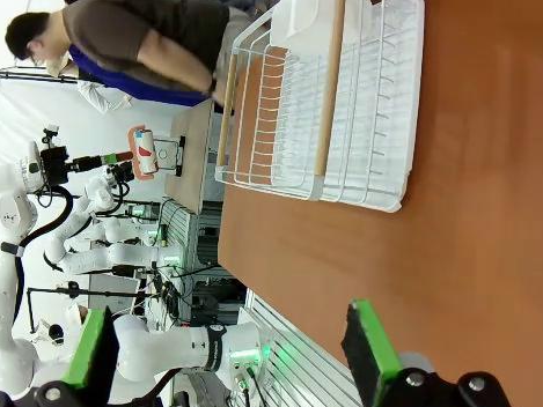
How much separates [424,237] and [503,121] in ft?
0.60

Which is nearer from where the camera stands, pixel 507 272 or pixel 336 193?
pixel 507 272

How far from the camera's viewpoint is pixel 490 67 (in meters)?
0.43

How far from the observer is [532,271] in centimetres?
36.5

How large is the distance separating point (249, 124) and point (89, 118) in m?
2.18

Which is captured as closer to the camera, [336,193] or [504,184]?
[504,184]

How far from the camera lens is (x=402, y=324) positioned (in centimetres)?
54.2

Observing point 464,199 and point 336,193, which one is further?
point 336,193

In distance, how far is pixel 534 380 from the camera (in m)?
0.34

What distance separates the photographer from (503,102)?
1.350 feet

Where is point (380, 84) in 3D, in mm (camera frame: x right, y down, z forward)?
(173, -186, 628)

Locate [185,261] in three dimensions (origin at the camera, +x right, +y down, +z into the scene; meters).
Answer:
(-0.421, 0.289, 2.025)

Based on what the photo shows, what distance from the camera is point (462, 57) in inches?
18.53

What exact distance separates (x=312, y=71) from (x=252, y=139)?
1.131 feet

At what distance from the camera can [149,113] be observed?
120.54 inches

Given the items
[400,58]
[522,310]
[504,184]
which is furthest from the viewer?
[400,58]

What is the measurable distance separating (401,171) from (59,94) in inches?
115.70

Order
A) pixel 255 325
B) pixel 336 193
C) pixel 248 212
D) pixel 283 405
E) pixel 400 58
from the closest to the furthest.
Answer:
1. pixel 400 58
2. pixel 336 193
3. pixel 283 405
4. pixel 255 325
5. pixel 248 212

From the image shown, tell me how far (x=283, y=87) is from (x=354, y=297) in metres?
0.56

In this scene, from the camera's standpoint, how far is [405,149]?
56.5 centimetres

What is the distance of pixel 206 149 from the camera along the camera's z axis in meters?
1.86

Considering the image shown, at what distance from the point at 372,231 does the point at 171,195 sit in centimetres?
198.1

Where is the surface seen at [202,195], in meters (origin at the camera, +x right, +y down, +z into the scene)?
(-0.312, -0.034, 1.871)
